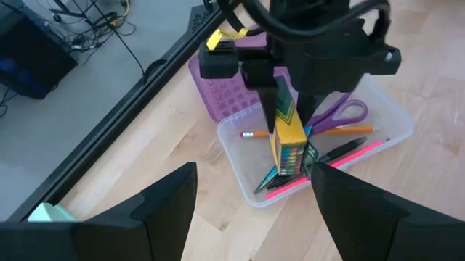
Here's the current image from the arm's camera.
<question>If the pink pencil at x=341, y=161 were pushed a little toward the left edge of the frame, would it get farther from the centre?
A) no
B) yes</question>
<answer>A</answer>
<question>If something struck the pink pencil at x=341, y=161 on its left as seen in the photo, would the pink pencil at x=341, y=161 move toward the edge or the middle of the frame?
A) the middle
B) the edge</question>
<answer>B</answer>
